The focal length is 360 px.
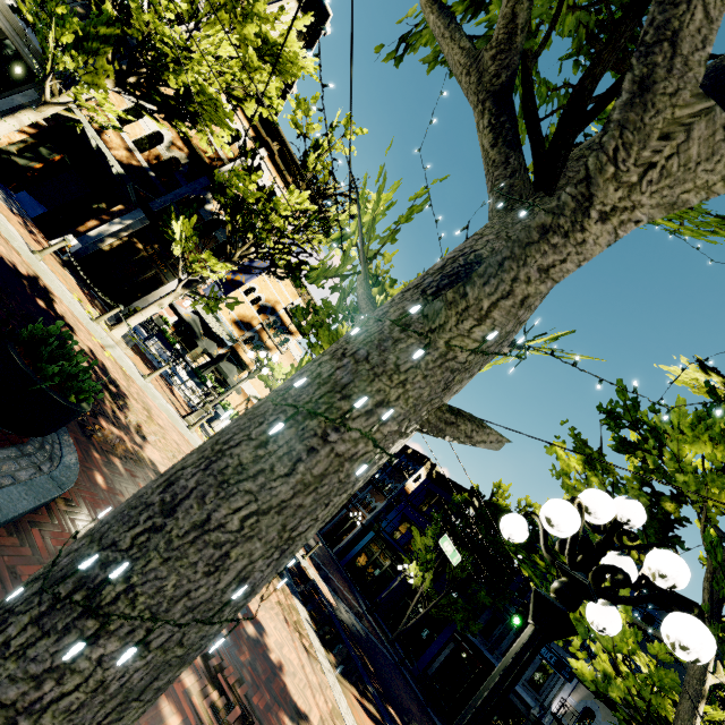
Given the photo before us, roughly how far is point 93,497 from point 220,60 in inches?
473

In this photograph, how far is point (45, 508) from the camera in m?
3.35

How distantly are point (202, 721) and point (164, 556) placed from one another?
4045mm

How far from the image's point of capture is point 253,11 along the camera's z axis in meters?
9.52

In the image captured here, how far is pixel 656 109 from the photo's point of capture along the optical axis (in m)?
0.55

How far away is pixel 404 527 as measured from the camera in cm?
2964

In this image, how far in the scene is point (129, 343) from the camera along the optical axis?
41.8ft

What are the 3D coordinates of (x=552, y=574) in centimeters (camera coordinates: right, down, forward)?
(312, 350, 597)

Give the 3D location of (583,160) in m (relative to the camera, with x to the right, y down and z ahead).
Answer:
(0.75, -0.69, 1.23)

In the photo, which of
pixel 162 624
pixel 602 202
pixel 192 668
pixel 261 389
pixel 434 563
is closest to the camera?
pixel 162 624

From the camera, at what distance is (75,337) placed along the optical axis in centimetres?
802

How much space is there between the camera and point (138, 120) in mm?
13469

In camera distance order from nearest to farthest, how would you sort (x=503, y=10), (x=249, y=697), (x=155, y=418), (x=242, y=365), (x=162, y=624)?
(x=162, y=624) < (x=503, y=10) < (x=249, y=697) < (x=155, y=418) < (x=242, y=365)

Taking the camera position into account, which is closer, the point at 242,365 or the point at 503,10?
the point at 503,10

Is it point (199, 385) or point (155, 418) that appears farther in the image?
point (199, 385)

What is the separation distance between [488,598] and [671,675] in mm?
17485

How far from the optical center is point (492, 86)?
1.15 metres

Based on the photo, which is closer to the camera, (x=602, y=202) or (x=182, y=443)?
(x=602, y=202)

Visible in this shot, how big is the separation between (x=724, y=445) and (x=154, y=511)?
5655 mm

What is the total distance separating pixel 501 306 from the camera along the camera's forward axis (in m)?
0.75

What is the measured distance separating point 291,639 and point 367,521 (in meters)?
26.9

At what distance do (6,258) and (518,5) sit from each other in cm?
1022

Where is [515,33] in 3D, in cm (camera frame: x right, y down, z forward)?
(46, -99, 109)
